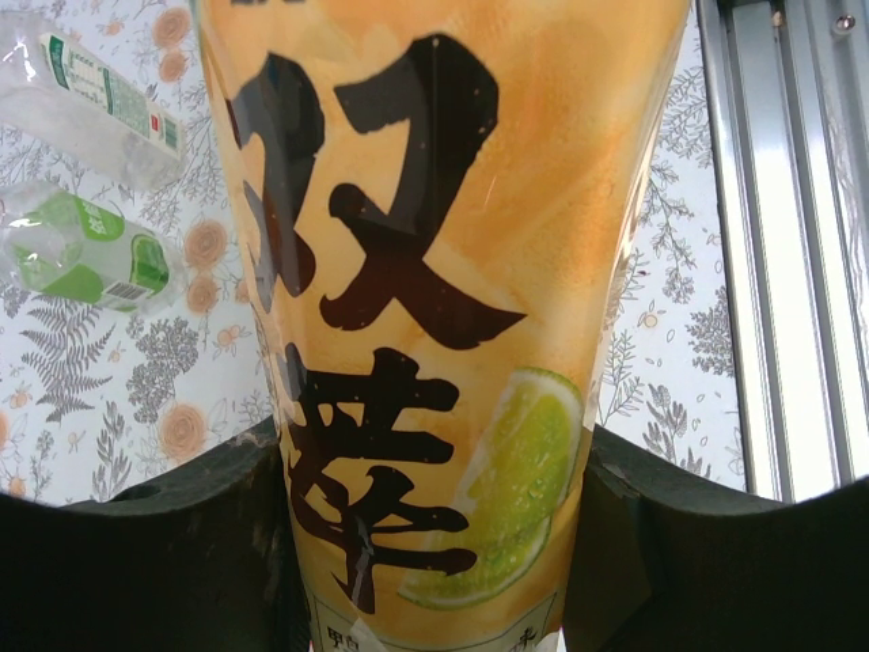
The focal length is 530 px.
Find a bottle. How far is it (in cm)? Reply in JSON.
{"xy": [61, 95], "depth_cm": 33.6}
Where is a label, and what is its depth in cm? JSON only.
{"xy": [76, 68], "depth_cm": 34.8}
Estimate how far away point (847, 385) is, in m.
0.294
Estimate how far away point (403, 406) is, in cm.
6.9
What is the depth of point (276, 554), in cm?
9.0
